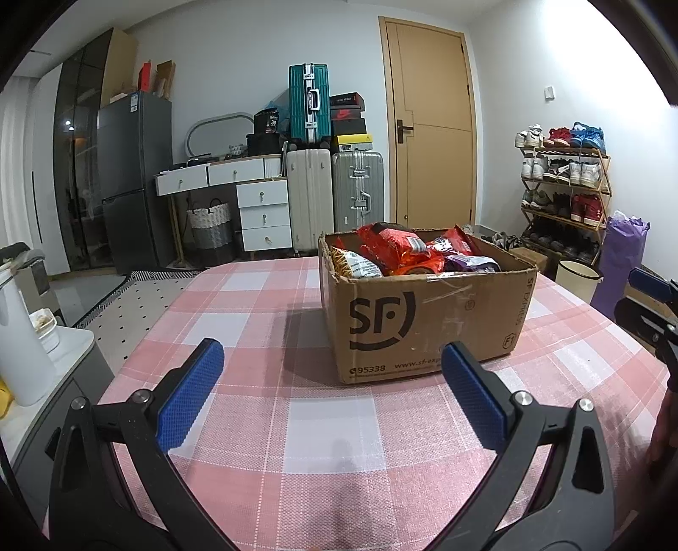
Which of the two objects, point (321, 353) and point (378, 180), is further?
point (378, 180)

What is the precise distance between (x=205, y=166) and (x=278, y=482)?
200.5 centimetres

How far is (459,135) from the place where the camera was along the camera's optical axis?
2.433 metres

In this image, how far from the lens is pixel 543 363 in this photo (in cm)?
21.6

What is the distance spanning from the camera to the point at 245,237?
195.5cm

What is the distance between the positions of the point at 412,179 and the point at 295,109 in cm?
144.2

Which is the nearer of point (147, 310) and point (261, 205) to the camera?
point (147, 310)

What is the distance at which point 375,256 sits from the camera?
11.16 inches

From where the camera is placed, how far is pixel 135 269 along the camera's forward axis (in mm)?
1932

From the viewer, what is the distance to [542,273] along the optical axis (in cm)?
134.4

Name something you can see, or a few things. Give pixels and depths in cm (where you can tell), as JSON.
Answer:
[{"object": "white kettle", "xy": [16, 339]}, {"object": "brown cardboard box", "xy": [428, 321], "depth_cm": 21.1}, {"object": "pink checked tablecloth", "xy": [254, 296], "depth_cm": 42.6}]

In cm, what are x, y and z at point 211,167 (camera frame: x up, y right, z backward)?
(74.5, -89.5, -170.4)

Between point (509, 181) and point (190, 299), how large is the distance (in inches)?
114.18

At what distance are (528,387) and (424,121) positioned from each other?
2840mm

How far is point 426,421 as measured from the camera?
0.611 ft

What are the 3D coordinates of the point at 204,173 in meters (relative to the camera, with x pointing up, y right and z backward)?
(0.698, -0.943, -1.701)

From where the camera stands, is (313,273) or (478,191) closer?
(313,273)

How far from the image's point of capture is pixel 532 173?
1424 mm
